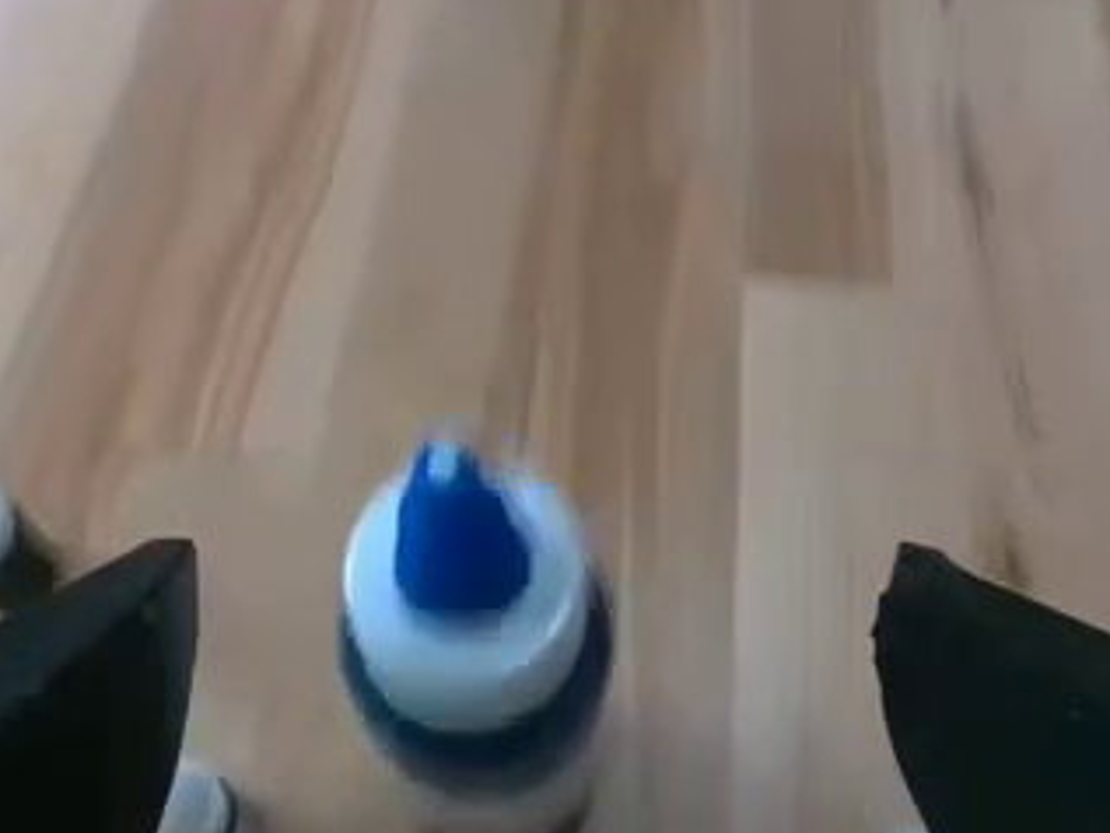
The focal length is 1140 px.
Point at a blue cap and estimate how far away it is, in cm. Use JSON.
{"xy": [463, 551], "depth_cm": 11.5}
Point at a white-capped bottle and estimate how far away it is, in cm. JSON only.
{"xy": [481, 631], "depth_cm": 12.2}
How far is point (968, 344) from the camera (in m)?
0.242
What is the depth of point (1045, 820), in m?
0.081
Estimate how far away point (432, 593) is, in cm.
11.9
